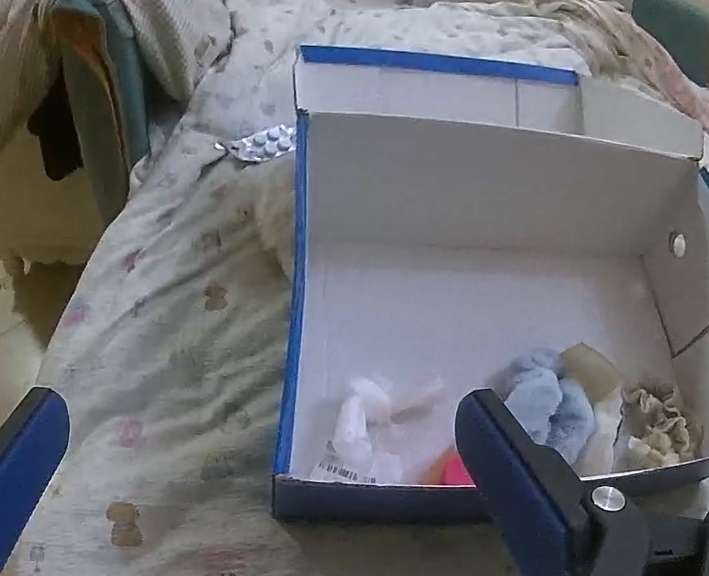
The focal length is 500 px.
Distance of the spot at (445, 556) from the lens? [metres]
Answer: Approx. 0.266m.
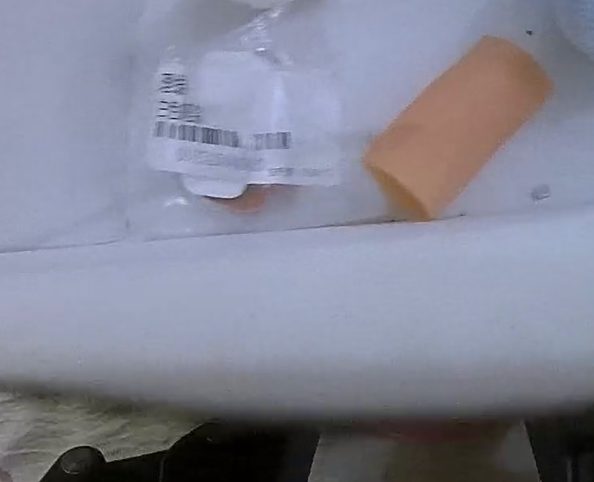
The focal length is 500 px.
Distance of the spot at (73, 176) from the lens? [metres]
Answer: Approx. 0.122m.
